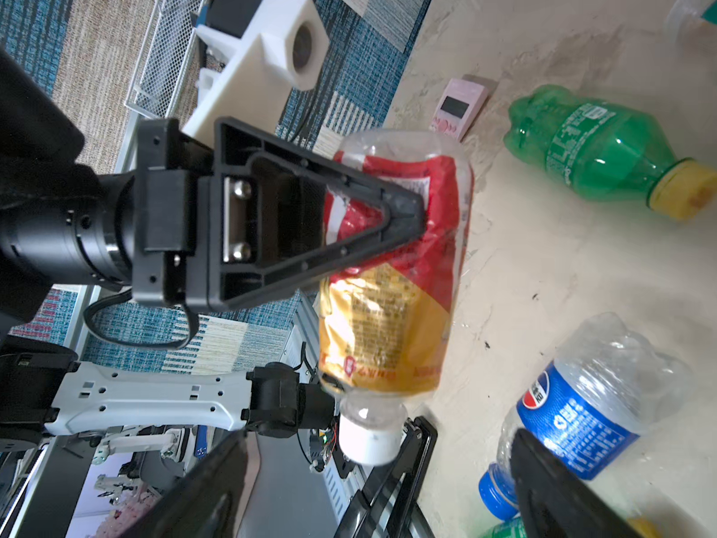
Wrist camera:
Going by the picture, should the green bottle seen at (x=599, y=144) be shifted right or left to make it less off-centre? left
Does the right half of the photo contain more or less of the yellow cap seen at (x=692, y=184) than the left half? more
